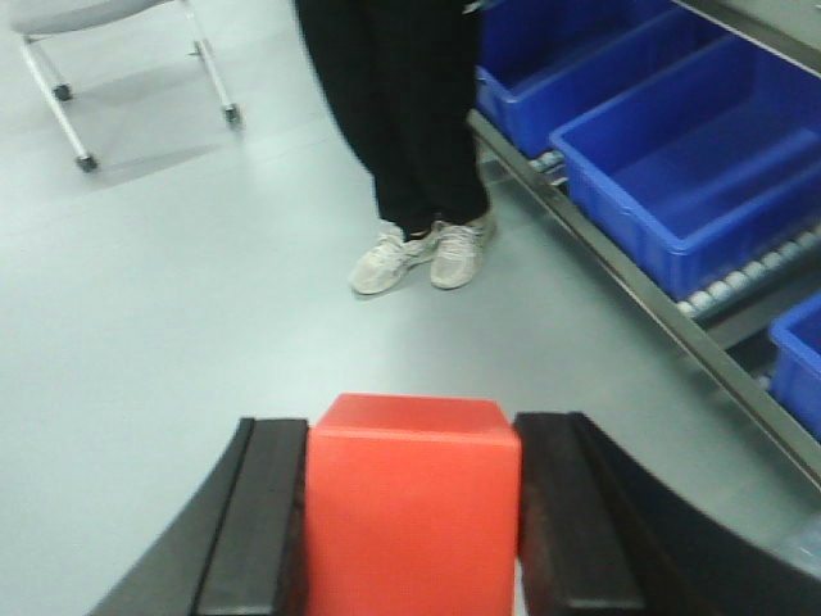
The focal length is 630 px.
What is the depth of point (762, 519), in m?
1.01
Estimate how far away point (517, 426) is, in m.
0.11
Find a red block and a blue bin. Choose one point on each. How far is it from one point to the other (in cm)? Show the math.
Red block: pixel (412, 480), depth ≈ 9.9 cm
Blue bin: pixel (676, 163), depth ≈ 120.3 cm
Offset in the image plane ≈ 56.4 cm
Depth offset = 120.3 - 9.9 = 110.4 cm
Distance = sqrt(offset in the image plane^2 + depth offset^2) = sqrt(56.4^2 + 110.4^2) = 124.0 cm
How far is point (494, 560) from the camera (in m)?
0.10
